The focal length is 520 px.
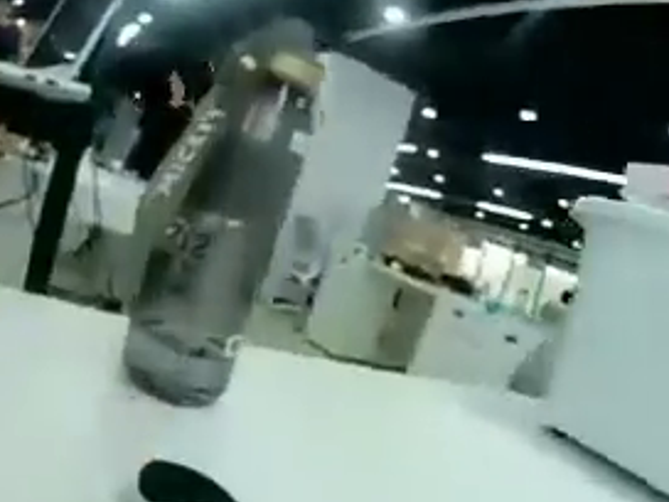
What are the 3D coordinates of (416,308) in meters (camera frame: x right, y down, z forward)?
(0.574, 0.394, 3.560)

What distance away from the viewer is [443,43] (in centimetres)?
432.4

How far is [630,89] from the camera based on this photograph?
11.996ft

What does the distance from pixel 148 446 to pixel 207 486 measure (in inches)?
2.26

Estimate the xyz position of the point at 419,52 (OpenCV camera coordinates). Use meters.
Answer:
(0.829, -1.866, 4.632)

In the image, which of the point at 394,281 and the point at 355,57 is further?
the point at 355,57

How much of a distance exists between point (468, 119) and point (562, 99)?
1190 millimetres

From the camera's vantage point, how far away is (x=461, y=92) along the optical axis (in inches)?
198.39

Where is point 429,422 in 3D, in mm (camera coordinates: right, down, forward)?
(88, 153, 450)

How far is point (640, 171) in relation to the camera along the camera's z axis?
621 mm

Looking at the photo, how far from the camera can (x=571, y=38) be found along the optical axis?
3462mm

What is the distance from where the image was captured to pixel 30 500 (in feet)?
0.493

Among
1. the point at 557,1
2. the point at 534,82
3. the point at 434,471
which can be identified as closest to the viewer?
the point at 434,471

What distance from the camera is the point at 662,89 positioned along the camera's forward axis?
3396 mm

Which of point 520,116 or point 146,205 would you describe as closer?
point 146,205

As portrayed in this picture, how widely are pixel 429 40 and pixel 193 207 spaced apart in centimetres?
462.2

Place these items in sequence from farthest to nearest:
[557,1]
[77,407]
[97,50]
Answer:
[557,1] > [97,50] > [77,407]

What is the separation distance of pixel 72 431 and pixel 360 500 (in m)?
0.154

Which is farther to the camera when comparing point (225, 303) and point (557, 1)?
point (557, 1)

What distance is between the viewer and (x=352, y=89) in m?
4.927

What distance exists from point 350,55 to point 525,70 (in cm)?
174.0

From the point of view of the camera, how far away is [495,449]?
43.3 cm

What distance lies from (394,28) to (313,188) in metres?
1.633
